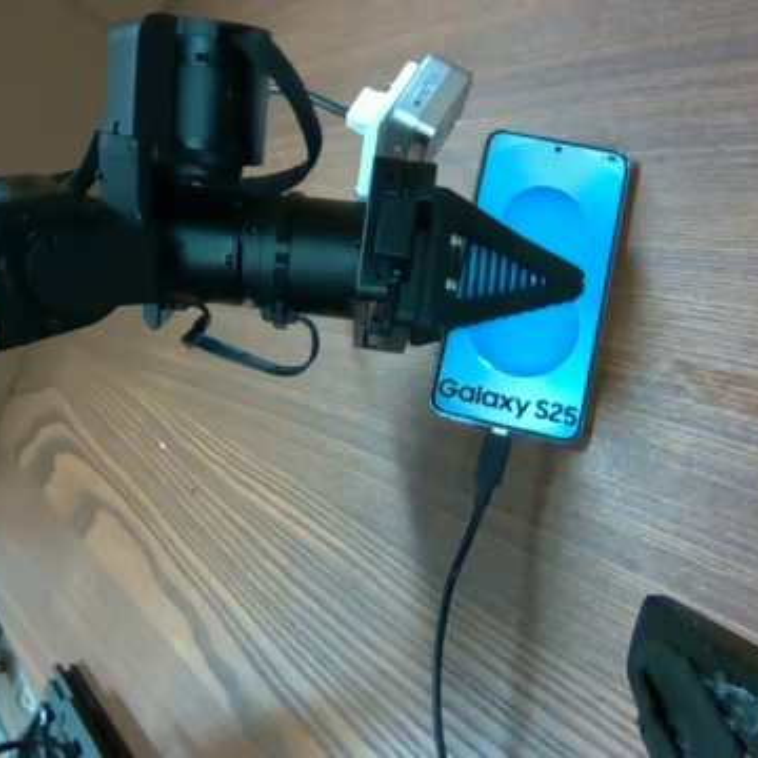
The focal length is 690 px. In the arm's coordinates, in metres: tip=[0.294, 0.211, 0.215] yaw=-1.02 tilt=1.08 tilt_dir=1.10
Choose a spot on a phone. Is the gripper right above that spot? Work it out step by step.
Phone: at (516, 361)
Spot straight below the gripper: (745, 663)
Gap right in the image ≈ -0.059 m
Gap up in the image ≈ 0.130 m
Image right, in the arm's axes = (cos(yaw), sin(yaw)) = (cos(-1.02), sin(-1.02)) = (0.523, -0.852)
Image up, in the arm's axes = (-sin(yaw), cos(yaw)) = (0.852, 0.523)
Move = gap right * image right + gap up * image up = -0.059 * (0.523, -0.852) + 0.130 * (0.852, 0.523) = (0.080, 0.118) m
New position = tip + move = (0.294, 0.211) + (0.080, 0.118) = (0.374, 0.329) m
Distance to move = sqrt(0.080^2 + 0.118^2) = 0.143 m
Lined up (within 0.02 m)? 0.143 >= 0.02, so no
